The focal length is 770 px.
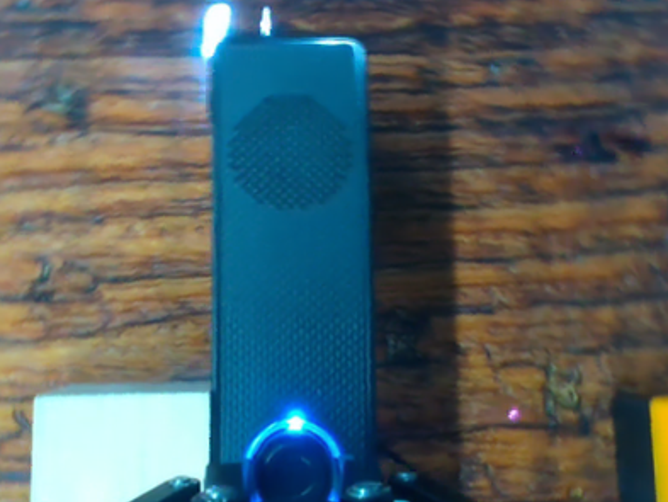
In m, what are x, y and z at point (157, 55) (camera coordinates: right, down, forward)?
(-0.077, -0.085, 0.334)

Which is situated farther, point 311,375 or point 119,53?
point 119,53

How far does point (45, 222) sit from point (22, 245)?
0.044 ft

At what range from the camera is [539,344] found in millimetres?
346

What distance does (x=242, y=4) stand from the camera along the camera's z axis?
34.2 centimetres

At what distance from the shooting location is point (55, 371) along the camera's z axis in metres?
0.315

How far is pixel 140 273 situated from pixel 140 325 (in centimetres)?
2.2

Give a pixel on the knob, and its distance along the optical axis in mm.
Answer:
(296, 468), 265 mm

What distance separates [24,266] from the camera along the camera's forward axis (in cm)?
31.7

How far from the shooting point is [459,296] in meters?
0.343

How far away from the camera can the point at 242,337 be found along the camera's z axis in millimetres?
276

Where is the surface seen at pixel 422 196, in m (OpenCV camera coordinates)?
(0.039, -0.024, 0.345)

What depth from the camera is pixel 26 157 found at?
12.67 inches

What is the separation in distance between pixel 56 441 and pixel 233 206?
102mm

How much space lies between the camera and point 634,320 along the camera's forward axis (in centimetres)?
35.4

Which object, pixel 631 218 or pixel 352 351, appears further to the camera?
pixel 631 218

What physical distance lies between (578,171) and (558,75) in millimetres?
45
